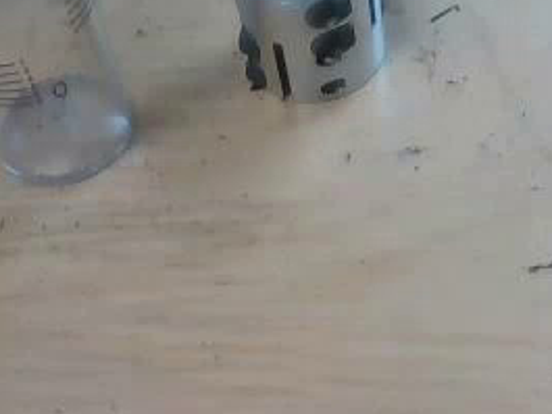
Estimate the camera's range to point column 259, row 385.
31 cm
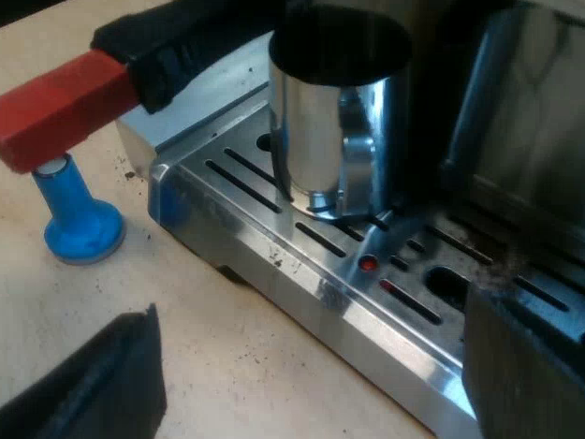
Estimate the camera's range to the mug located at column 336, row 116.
29 cm
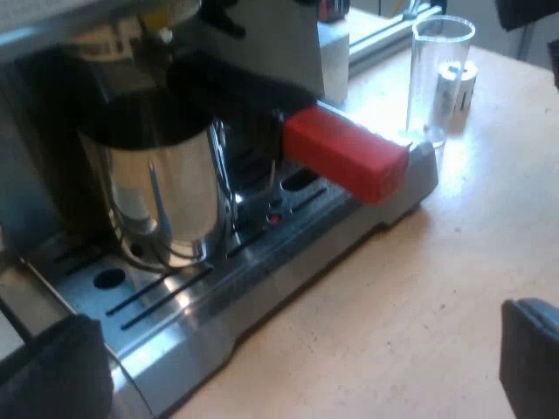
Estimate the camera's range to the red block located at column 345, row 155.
18 cm
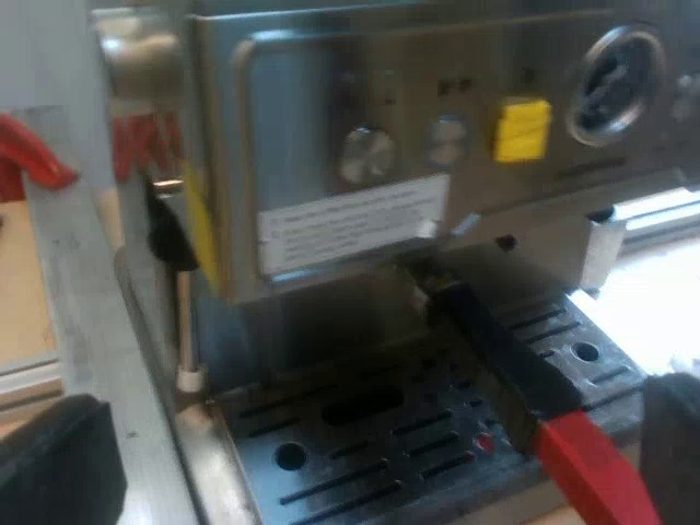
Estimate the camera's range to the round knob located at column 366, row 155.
21 cm
